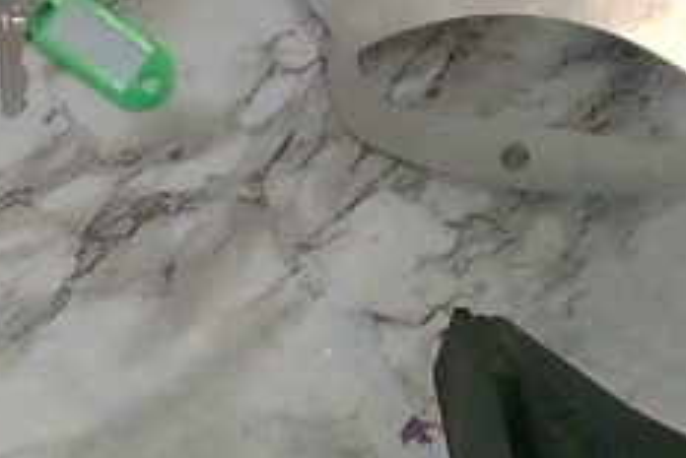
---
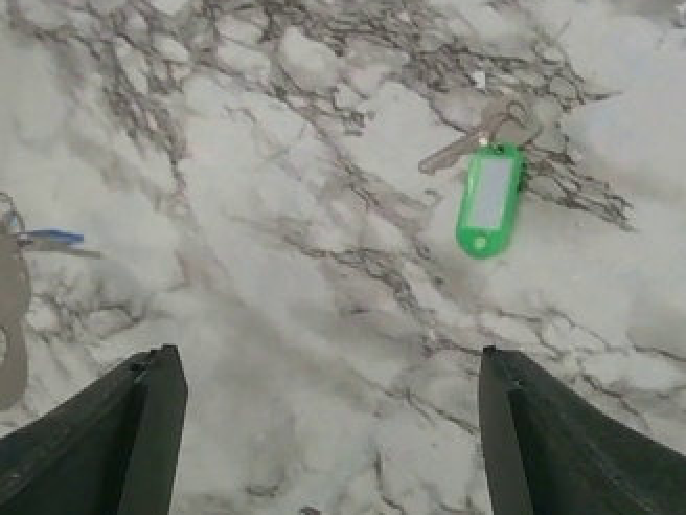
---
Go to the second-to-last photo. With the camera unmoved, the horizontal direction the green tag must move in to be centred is right.
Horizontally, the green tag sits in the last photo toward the right.
